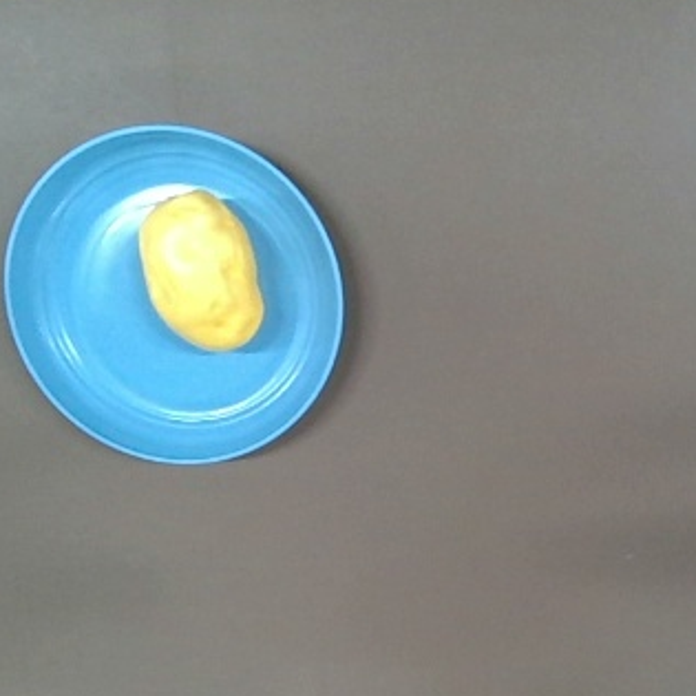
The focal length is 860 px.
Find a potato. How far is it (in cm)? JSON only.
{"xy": [197, 250], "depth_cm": 47.2}
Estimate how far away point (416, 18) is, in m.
0.487
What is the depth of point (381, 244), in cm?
52.3
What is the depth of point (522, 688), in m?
0.614
